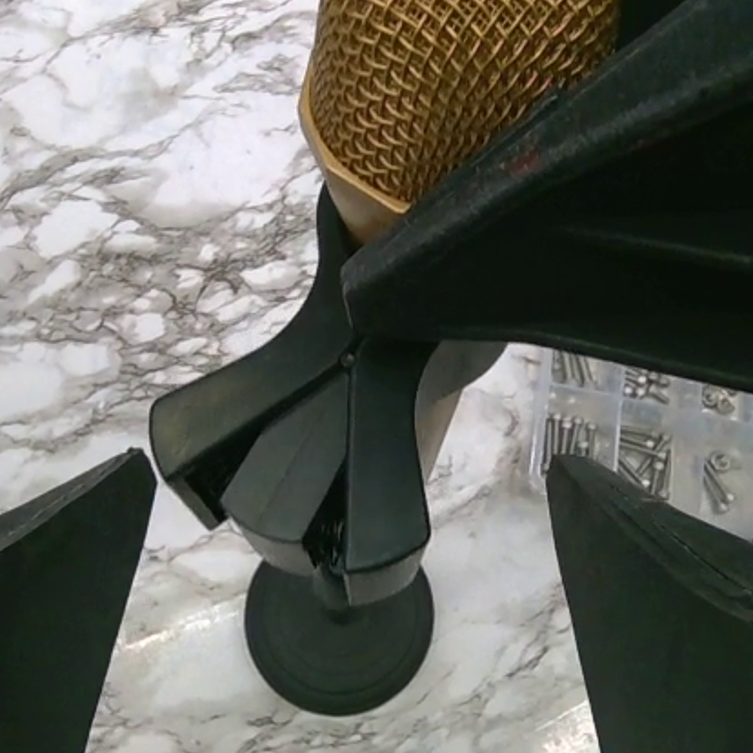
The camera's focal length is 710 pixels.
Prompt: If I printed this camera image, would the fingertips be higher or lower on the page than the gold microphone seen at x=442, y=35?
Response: Lower.

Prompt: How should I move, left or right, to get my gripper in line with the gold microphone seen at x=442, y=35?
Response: Right.

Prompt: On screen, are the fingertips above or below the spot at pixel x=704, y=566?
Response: Above.

